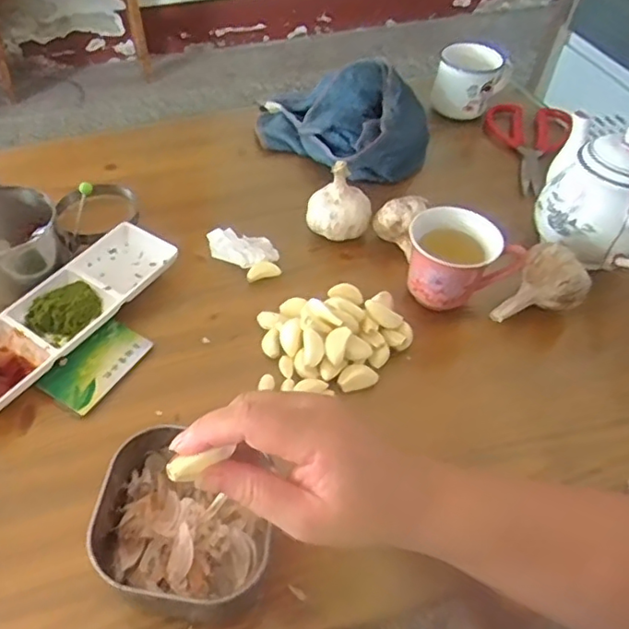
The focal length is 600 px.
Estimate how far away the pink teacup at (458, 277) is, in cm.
50.9
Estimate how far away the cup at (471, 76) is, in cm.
72.2
